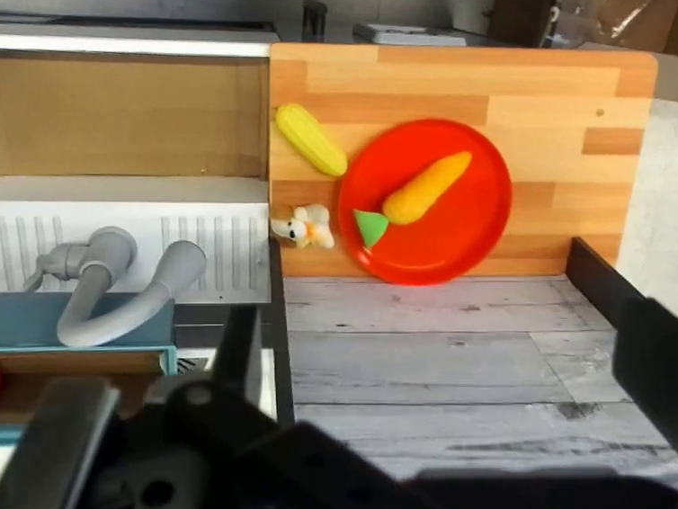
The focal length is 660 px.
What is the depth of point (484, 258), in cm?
70.2
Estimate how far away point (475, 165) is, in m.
0.69
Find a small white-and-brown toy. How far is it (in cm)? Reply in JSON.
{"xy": [306, 226], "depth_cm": 67.9}
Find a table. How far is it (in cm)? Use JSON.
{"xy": [555, 127], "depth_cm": 68.9}
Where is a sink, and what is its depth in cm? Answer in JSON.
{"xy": [115, 189], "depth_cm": 71.8}
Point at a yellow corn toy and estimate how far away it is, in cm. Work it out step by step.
Position in the image: (310, 139)
Opposite edges: (278, 106), (342, 174)
Span in the image = sqrt((342 - 278)^2 + (174 - 106)^2) = 93 px
True span: about 9.3 cm
Distance from the camera = focal length * true span / span in the image = 660 * 9.3 / 93 = 66.0 cm
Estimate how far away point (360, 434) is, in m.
0.49
